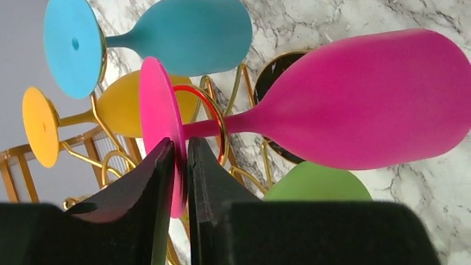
| lateral correction for the green cup seen at (310, 181) | 0.099 m right |
| forward gap from the jaw tips along the approach axis to the green cup seen at (310, 181) | 0.045 m |
